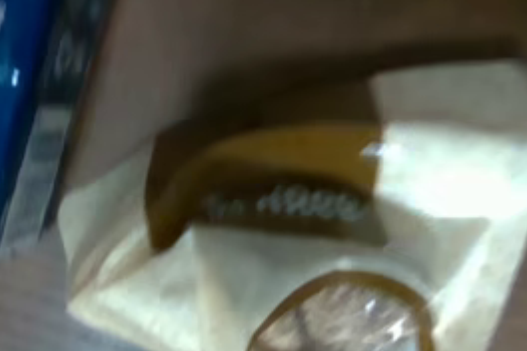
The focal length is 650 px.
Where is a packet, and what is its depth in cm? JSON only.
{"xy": [296, 246], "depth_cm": 16.6}
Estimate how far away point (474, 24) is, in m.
0.197
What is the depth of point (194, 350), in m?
0.161
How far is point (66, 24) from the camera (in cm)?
17.8
